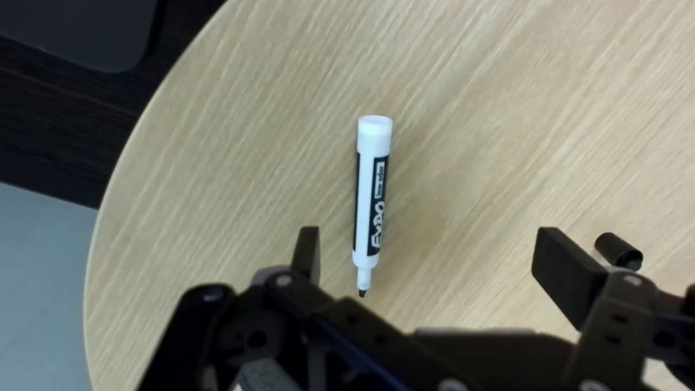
What is the distance between the camera and the spot at pixel [340, 94]? Answer in centimetres. Digits only. 21.2
What is the distance between the camera and the spot at pixel [592, 93]? Answer in centimetres. Digits only. 22.3
What is the distance between the camera and the small black cap at [619, 251]? Answer in centimetres. Digits only. 24.8
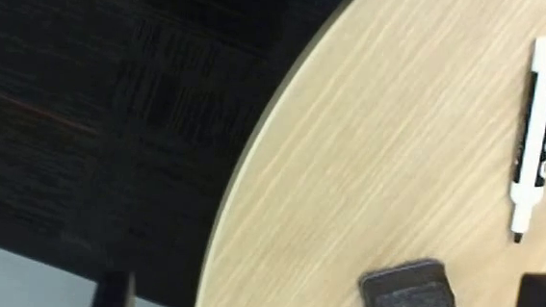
What is the distance between the camera and the spot at pixel [314, 300]? Answer in centimetres. Digits only. 44.5
What is the distance between the camera and the spot at pixel [125, 216]? Answer in centimetres. Digits only. 117.7
What is the distance between the camera and the spot at pixel [353, 178]? Answer in centimetres. Digits only. 42.7
